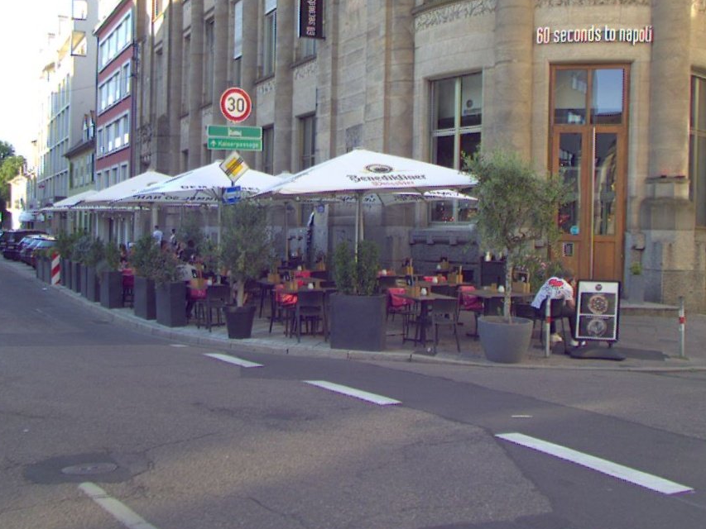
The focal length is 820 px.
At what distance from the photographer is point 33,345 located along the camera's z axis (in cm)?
1168

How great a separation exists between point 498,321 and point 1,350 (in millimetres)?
6946

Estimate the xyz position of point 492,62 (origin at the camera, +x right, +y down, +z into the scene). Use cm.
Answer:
(316, -449, 1947)

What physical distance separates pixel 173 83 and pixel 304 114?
46.7 feet

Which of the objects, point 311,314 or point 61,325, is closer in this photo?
point 311,314

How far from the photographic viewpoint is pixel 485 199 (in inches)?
455

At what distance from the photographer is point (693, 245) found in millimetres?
18781

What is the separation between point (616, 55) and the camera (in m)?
19.1

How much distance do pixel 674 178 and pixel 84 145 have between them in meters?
52.6

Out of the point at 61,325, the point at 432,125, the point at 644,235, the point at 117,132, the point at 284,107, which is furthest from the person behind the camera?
the point at 117,132

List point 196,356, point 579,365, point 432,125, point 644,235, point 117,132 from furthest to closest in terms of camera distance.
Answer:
point 117,132 > point 432,125 > point 644,235 > point 579,365 > point 196,356

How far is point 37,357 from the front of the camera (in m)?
10.3

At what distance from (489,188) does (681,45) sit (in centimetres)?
902

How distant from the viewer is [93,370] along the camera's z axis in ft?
30.5

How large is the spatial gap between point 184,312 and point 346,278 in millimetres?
3812

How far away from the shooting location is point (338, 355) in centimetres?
1185

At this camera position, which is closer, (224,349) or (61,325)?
(224,349)

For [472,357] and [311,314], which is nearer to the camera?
[472,357]

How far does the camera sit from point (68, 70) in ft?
236

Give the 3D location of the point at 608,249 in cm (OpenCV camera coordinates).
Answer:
(556, -34, 1925)

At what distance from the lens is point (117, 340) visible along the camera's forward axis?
12.6 m

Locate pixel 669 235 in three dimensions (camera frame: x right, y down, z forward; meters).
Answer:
(6.60, -0.60, 18.58)

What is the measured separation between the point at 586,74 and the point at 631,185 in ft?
9.23
